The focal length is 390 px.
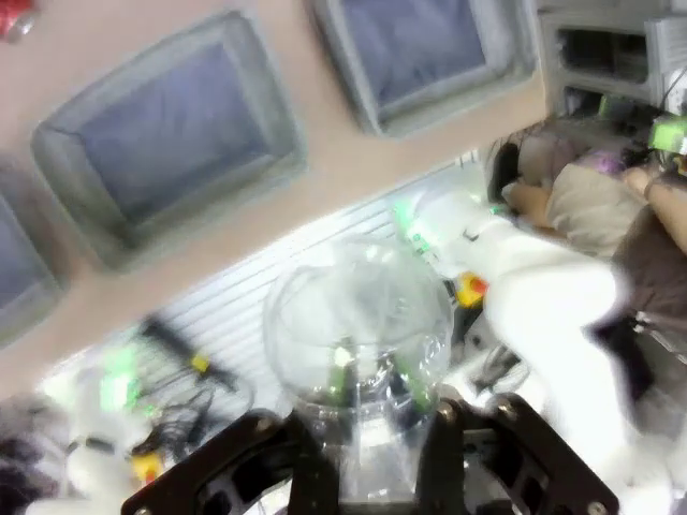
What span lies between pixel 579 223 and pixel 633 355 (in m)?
1.558

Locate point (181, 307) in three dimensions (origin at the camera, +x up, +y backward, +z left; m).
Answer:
(-0.085, -0.699, 0.317)

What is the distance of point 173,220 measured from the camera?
1.549 ft

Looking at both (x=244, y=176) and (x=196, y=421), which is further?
(x=196, y=421)

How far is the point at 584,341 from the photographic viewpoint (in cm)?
45.8

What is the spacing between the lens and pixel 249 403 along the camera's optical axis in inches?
34.18

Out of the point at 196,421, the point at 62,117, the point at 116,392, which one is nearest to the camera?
the point at 62,117

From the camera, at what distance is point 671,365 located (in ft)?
7.229

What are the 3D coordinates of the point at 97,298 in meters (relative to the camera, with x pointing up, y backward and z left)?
(-0.052, -0.483, 0.363)

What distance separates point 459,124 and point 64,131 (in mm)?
562

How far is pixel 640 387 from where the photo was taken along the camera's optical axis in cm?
203.8

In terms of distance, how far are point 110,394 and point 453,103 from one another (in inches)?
31.11

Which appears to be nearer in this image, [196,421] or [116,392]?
[116,392]

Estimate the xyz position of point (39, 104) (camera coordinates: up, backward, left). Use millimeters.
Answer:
(196, -341, 379)

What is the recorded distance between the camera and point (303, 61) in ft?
1.468

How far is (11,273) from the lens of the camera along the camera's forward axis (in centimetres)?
40.5

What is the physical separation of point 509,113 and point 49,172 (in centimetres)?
68.6

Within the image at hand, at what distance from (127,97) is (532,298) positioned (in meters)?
0.578

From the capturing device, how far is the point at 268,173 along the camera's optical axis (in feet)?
1.537

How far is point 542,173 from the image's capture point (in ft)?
6.190

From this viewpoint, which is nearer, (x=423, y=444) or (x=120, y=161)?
(x=423, y=444)

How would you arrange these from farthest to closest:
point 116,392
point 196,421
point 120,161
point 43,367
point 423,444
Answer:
point 196,421 → point 116,392 → point 43,367 → point 120,161 → point 423,444

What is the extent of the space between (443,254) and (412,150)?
0.816 ft
